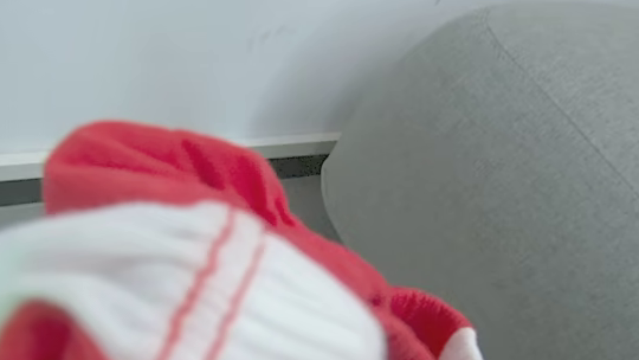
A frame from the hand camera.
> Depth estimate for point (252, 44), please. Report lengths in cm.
60.4
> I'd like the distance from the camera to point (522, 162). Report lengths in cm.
45.7
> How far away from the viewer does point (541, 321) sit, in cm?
42.9
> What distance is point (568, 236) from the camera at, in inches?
16.8
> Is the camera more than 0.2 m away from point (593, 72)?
yep
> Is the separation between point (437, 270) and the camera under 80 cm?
yep
